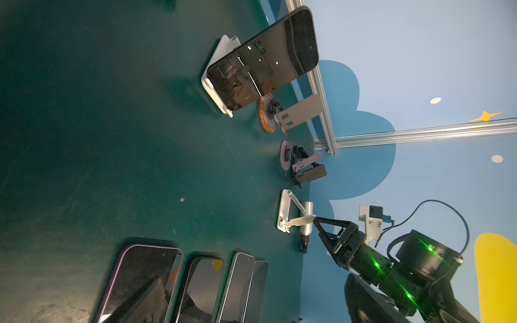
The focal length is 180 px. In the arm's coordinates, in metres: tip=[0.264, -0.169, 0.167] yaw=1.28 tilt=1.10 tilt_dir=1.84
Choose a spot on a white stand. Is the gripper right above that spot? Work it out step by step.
White stand: at (212, 96)
Where the gripper would land: (112, 239)
Offset right in the image: about 0.122 m
Offset up in the image: about 0.175 m
Image right, in the arm's axes = (cos(yaw), sin(yaw)) = (cos(1.28), sin(1.28)) = (0.287, 0.958)
Image up, in the arm's axes = (-sin(yaw), cos(yaw)) = (-0.958, 0.287)
Move = offset right * image right + offset up * image up = 0.122 * (0.287, 0.958) + 0.175 * (-0.958, 0.287) = (-0.133, 0.167) m
New position = tip + move = (0.264, -0.169) + (-0.133, 0.167) = (0.131, -0.002) m
Distance to move = sqrt((-0.133)^2 + 0.167^2) = 0.213 m
Lined up (within 0.02 m)? 0.213 >= 0.02, so no
